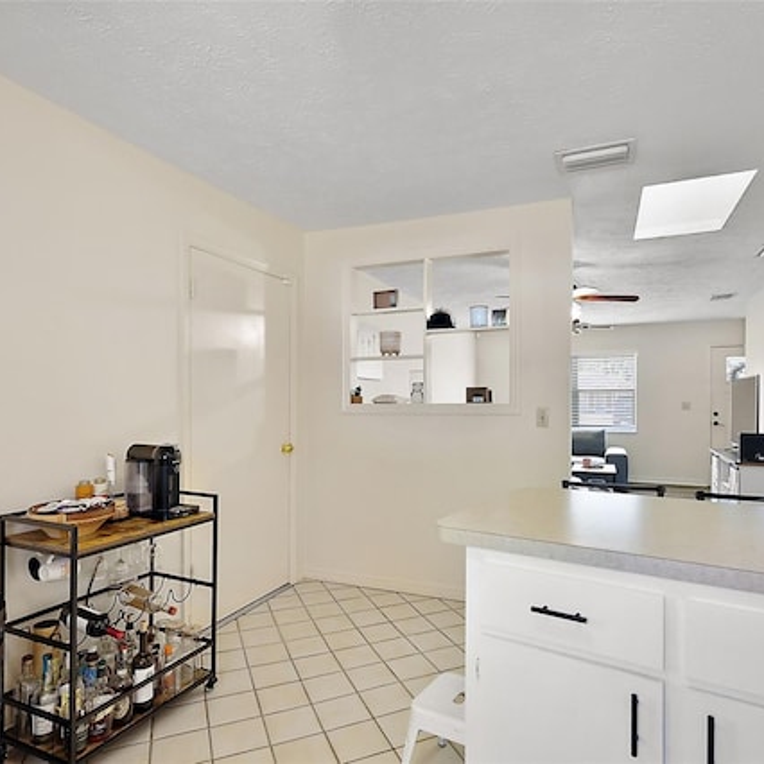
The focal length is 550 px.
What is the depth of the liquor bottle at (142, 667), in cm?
204.0
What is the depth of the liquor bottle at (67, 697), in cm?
178.2
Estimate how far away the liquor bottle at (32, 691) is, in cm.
184.6
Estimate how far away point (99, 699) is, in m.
1.863
